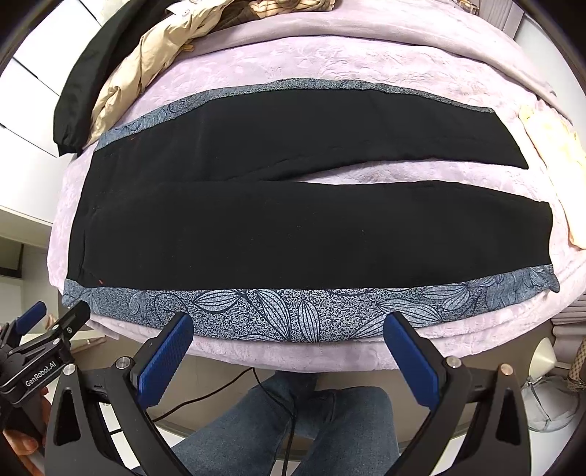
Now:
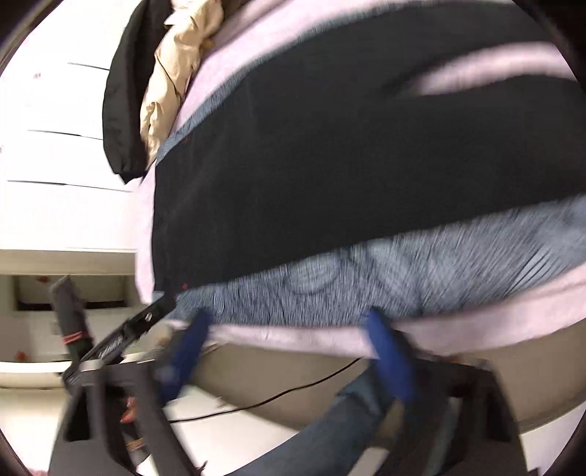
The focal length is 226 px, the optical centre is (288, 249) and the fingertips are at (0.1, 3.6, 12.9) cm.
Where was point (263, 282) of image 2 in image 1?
[177, 296]
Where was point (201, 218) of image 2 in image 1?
[132, 225]
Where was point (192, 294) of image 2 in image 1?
[108, 292]
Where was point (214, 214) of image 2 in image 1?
[146, 226]
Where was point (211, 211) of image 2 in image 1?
[143, 222]
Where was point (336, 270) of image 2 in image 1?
[235, 299]
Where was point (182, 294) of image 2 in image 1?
[97, 289]
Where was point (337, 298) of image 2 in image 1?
[232, 319]
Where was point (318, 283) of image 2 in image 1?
[220, 306]
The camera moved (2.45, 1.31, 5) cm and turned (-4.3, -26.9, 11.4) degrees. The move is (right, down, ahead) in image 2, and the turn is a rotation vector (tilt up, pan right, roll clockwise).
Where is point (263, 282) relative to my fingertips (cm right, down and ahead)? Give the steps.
In image 1: (177, 296)
Lens distortion: too large to triangulate
Depth by eye ≈ 18.5 cm
Right of the camera = (x − centre x) × depth / focal length = (263 − 288) × 18.5 / 226 = -2.0 cm
Down from the camera = (y − centre y) × depth / focal length = (282 − 249) × 18.5 / 226 = 2.7 cm
From the fingertips = (right, down, depth) − fingertips = (-2.0, 2.7, 18.5) − (0.1, 3.6, 12.9) = (-2.1, -0.9, 5.6) cm
Would the fingertips close on that exact spot? no
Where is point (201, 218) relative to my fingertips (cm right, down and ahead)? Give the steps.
In image 1: (132, 225)
Lens distortion: too large to triangulate
Depth by eye ≈ 26.7 cm
Right of the camera ≈ -10.8 cm
Down from the camera ≈ -3.9 cm
From the fingertips = (right, down, depth) − fingertips = (-10.8, -3.9, 26.7) − (0.1, 3.6, 12.9) = (-10.9, -7.5, 13.8) cm
Would the fingertips close on that exact spot? no
